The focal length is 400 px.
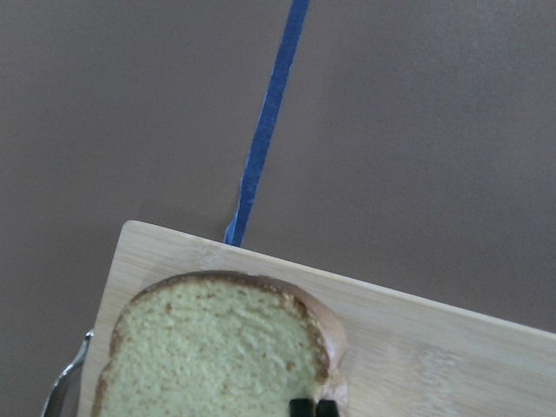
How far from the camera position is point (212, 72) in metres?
0.227

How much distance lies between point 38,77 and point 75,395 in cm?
19.5

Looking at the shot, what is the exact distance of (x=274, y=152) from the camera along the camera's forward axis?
21.1cm

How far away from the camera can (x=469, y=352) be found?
0.163 meters

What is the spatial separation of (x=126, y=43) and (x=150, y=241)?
0.127 m

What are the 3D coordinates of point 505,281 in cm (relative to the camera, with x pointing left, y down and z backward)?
(-9.9, 3.3, -17.7)

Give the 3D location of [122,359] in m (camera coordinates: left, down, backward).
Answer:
(0.069, 0.067, -0.177)

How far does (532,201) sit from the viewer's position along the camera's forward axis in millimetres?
178

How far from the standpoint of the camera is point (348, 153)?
0.661 ft

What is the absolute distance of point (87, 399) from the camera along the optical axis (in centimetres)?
20.2

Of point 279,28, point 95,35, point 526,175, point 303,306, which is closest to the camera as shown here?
point 303,306

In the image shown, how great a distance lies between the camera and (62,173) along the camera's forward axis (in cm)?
24.3

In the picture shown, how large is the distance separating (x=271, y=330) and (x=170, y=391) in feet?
0.171

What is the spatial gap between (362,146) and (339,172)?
0.057ft

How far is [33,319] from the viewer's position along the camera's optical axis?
23.4 centimetres

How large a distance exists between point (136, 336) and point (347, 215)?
112mm

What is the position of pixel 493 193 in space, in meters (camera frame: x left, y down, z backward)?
(-0.097, -0.006, -0.183)

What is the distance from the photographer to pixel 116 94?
0.241 m

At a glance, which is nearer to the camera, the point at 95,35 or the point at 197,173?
the point at 197,173

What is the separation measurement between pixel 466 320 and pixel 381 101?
10.9 centimetres

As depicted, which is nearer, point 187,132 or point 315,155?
point 315,155

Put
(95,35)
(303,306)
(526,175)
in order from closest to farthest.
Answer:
(303,306) → (526,175) → (95,35)

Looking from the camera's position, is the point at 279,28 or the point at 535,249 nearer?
the point at 535,249
